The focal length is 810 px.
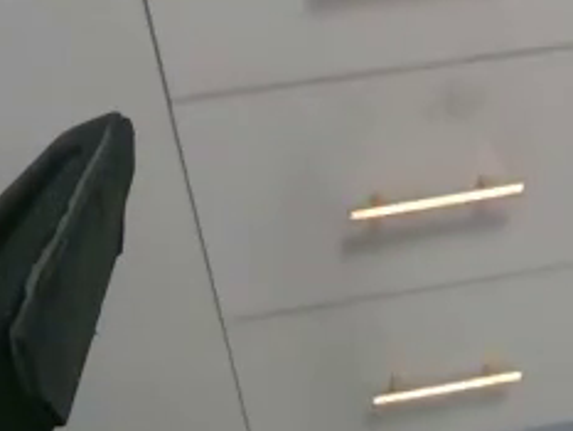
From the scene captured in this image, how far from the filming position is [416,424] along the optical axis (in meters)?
0.851

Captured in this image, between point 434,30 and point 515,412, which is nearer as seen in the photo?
point 434,30

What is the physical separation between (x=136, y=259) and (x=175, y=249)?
0.120ft

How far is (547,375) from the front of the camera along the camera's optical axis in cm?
81.6

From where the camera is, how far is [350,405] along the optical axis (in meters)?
0.830

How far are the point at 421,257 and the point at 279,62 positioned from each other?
226mm

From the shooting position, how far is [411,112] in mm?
647

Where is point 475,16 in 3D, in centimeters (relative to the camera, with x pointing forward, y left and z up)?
(60.4, -14.6, 15.3)

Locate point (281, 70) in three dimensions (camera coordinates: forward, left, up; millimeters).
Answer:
(626, 3, 112)

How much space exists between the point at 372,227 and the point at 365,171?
5.8 cm

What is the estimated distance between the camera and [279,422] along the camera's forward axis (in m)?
0.842

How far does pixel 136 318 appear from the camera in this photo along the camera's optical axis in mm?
761

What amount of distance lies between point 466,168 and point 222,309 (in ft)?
0.836

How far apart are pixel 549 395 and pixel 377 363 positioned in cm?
19.2

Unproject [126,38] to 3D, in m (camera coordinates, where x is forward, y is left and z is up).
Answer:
(0.610, 0.116, 0.131)

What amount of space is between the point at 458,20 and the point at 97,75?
0.277m

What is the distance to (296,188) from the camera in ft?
2.247

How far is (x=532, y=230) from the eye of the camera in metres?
0.715

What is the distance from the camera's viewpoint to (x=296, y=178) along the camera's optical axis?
0.679 m
